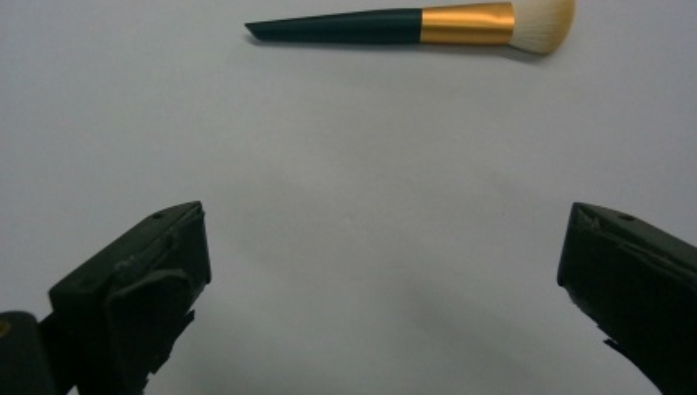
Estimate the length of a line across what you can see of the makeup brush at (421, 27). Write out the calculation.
True span ≈ 16.8 cm
Edges: (247, 27), (569, 27)
Span in pixels = 569 − 247 = 322 px
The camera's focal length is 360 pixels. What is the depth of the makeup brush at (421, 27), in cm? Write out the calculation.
Depth = focal length × true span ÷ span in pixels = 360 × 16.8 ÷ 322 = 18.8 cm
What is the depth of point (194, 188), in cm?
17.2
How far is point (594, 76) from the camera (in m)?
0.181
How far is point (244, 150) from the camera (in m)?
0.179
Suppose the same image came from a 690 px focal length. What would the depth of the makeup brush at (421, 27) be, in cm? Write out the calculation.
Depth = focal length × true span ÷ span in pixels = 690 × 16.8 ÷ 322 = 36.0 cm
